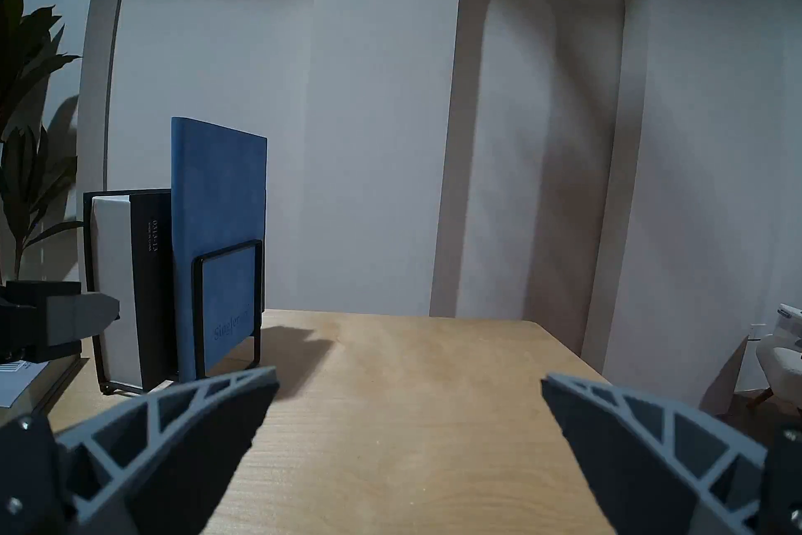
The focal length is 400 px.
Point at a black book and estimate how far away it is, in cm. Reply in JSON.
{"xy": [126, 224], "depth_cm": 25.5}
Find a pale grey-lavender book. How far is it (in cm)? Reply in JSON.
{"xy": [23, 395], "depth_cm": 26.7}
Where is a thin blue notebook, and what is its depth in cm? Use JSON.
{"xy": [218, 164], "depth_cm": 32.7}
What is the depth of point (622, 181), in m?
1.625
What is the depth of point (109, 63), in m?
1.336
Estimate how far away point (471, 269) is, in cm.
171.9
